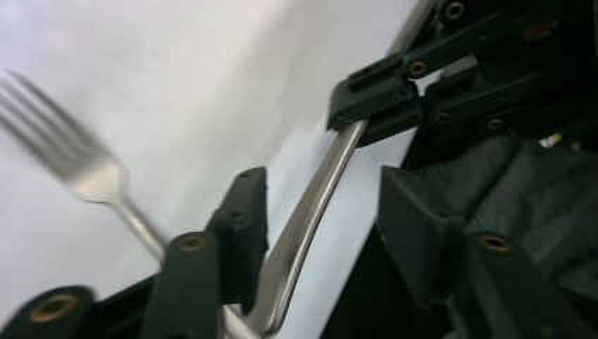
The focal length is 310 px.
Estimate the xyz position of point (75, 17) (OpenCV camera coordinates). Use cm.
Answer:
(-11.4, -7.8, 15.5)

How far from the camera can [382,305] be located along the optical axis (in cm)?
23.7

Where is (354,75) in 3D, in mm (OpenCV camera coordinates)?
(25, -43, 140)

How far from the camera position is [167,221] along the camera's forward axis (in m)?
0.15

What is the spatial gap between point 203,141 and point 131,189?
43mm

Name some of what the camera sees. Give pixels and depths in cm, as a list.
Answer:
- fork (62, 150): 14.2 cm

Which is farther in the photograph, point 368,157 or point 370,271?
point 370,271

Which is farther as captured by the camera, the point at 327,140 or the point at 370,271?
the point at 370,271

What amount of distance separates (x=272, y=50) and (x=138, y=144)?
3.66 inches

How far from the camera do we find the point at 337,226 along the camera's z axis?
0.589 feet

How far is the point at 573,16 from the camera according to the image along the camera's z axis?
4.00 inches

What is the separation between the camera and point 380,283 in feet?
0.79

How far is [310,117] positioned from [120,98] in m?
0.10

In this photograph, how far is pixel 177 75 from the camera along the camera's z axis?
0.17 metres

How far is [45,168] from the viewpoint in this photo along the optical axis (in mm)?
142

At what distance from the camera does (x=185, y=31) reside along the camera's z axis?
0.17 metres

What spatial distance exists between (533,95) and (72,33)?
8.30 inches
